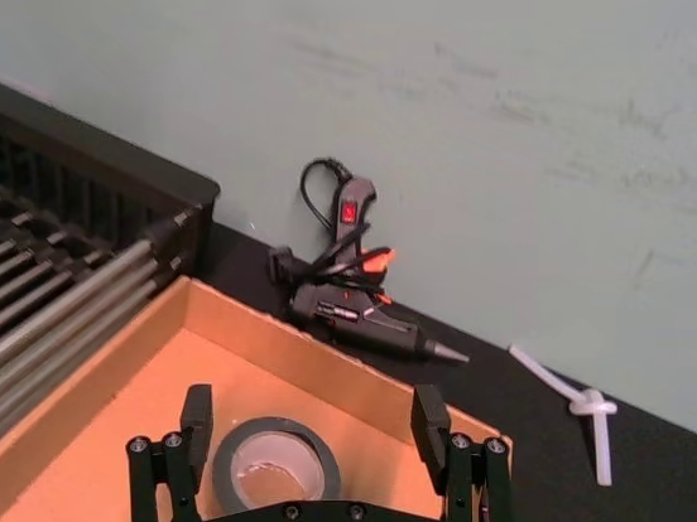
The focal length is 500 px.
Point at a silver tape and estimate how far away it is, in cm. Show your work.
Position in the image: (275, 463)
Edge pixels: (214, 470), (331, 453)
Span in pixels = √((331 − 214)² + (470 − 453)²) = 118 px
Actual span ≈ 5.5 cm
Depth = focal length × actual span ÷ span in pixels = 500 × 5.5 ÷ 118 = 23.3 cm
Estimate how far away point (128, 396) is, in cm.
26.8
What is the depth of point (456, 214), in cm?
32.9
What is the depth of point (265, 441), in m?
0.240
